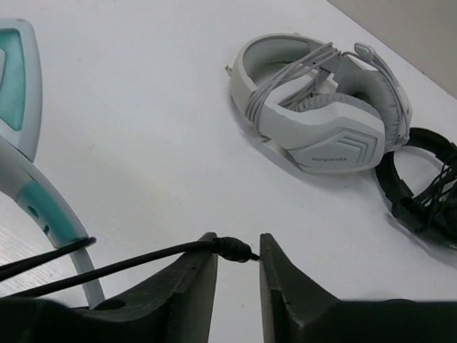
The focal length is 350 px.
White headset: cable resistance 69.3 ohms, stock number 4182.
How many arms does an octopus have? Eight arms
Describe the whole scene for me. My dark gripper is over a white surface, with a thin black cable at its fingertips. Two headsets, one white and one black, lie at the right with their cables bundled around them. Part of a white and teal object with a curved section shows at the left.
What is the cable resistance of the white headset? 69.3 ohms
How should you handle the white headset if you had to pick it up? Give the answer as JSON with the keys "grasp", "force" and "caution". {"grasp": "hold it by the firm headband or an ear cup shell", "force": "gentle", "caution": "avoid pulling on the cable wrapped around it"}
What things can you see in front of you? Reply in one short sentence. I can see a white headset, a black headset, a black cable at my gripper, and a white and teal object on a white surface.
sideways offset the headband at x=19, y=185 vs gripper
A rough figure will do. left 0.06 m
